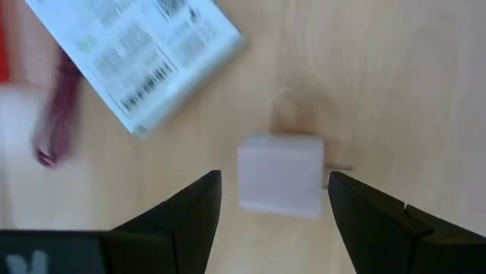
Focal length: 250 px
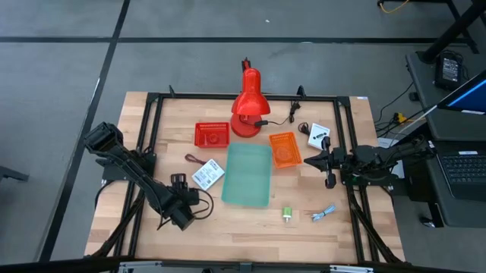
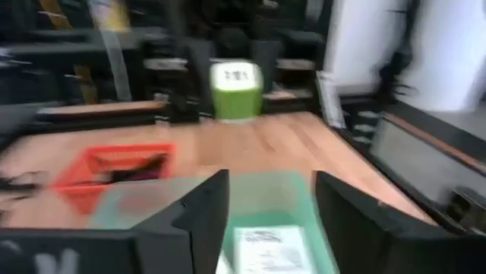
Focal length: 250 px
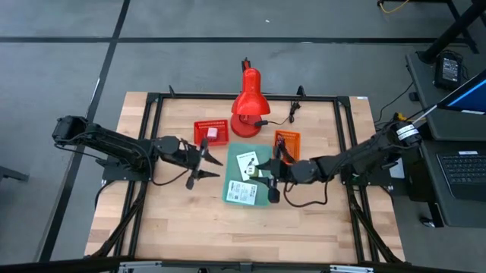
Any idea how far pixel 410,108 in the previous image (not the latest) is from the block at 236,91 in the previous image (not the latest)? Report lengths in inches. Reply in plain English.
Going straight from pixel 410,108 in the previous image (not the latest) to the block at 236,91 in the previous image (not the latest) covers 113.2 inches.
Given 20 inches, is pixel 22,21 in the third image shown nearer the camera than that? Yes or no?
No
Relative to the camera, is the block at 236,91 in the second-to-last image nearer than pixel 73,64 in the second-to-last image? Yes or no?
Yes
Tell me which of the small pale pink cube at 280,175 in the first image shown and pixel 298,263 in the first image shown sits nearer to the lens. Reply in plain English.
In the depth comparison of the small pale pink cube at 280,175 in the first image shown and pixel 298,263 in the first image shown, the closer one is the small pale pink cube at 280,175 in the first image shown.
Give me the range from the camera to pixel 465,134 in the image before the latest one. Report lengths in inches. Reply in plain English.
Measured from the camera, pixel 465,134 in the image before the latest one is 78.9 inches away.
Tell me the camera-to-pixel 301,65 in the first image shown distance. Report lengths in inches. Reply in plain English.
Seen from the camera, pixel 301,65 in the first image shown lies at a depth of 5.3 inches.
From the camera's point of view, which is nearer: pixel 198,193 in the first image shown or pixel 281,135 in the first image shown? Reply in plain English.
When pixel 198,193 in the first image shown and pixel 281,135 in the first image shown are compared by distance to the camera, the closer is pixel 198,193 in the first image shown.
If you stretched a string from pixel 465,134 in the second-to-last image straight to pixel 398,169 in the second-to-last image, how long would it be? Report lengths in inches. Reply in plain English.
Between pixel 465,134 in the second-to-last image and pixel 398,169 in the second-to-last image, the distance is 36.8 inches.
